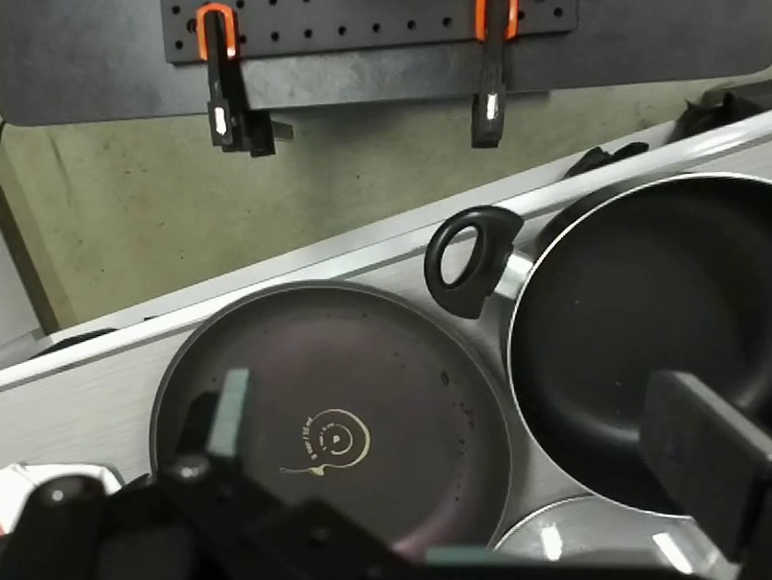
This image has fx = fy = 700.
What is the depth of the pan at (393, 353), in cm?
58.7
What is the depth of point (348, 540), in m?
0.093
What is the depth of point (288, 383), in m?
0.649
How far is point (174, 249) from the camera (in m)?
1.623
